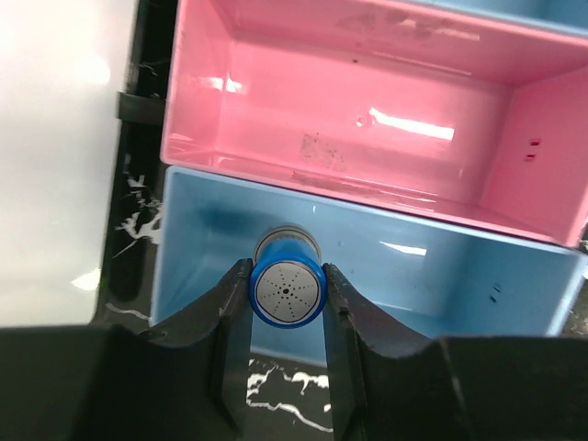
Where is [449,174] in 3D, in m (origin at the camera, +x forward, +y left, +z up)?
(0.204, -0.088, 0.029)

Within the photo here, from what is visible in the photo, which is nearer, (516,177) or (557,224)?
(557,224)

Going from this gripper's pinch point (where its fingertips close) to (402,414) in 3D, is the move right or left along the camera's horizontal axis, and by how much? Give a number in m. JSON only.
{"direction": "right", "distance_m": 0.019}

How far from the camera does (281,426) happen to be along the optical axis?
0.25 metres

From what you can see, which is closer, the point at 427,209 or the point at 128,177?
the point at 427,209

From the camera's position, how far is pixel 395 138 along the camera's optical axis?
0.20 metres

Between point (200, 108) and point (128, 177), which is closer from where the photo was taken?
point (200, 108)

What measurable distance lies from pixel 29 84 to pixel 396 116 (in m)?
0.18

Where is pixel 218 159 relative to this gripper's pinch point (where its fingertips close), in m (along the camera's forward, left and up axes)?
(0.039, 0.039, 0.053)

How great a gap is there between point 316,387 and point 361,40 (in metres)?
0.21

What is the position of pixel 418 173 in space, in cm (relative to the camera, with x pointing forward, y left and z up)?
(20.5, -7.1, 2.9)

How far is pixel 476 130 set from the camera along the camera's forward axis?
0.20m

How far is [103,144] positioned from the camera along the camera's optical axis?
0.18 meters

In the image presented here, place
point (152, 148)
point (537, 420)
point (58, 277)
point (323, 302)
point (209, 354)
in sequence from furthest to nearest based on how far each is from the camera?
point (152, 148)
point (58, 277)
point (323, 302)
point (209, 354)
point (537, 420)

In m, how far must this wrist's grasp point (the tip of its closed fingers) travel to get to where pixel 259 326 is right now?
0.04

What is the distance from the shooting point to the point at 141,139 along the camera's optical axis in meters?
0.21

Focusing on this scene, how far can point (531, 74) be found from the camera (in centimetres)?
16.8

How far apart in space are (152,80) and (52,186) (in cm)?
8.0

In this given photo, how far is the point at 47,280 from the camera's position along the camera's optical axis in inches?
7.31

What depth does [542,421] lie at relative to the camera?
0.03 metres

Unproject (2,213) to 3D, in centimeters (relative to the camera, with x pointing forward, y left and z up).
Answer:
(16.6, 13.7, 0.5)

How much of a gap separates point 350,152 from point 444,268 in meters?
0.09

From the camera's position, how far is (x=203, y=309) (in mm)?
93

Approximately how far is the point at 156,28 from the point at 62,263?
0.453 feet

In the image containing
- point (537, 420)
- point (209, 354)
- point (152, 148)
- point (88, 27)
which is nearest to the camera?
point (537, 420)

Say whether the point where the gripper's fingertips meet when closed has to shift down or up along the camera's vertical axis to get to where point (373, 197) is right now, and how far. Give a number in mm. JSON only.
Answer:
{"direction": "up", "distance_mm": 31}

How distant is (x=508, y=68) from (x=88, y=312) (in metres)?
0.26
